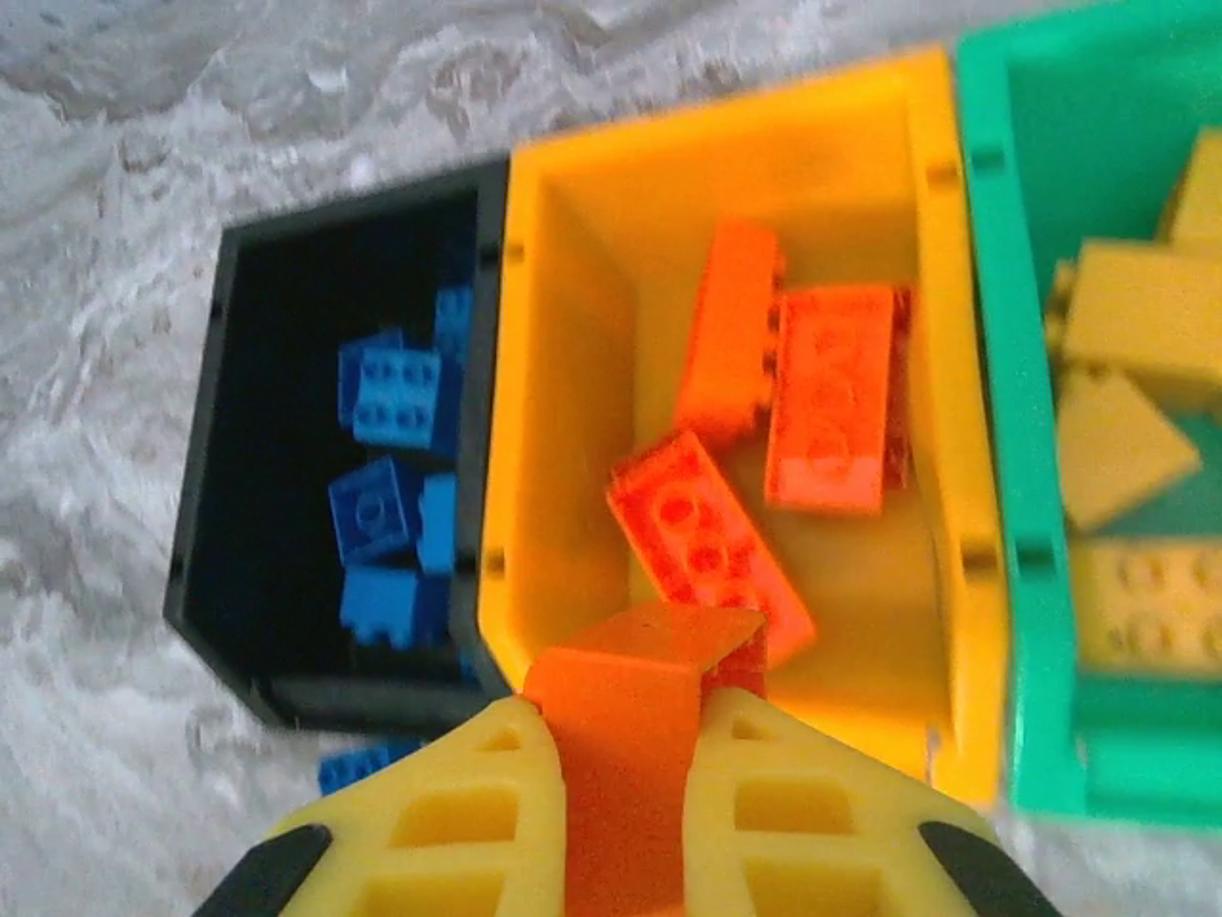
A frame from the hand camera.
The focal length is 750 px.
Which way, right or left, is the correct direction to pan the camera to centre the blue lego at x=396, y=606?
Left.

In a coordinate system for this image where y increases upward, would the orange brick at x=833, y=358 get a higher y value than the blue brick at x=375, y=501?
Yes.

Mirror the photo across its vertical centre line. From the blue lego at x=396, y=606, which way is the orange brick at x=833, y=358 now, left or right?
Left.

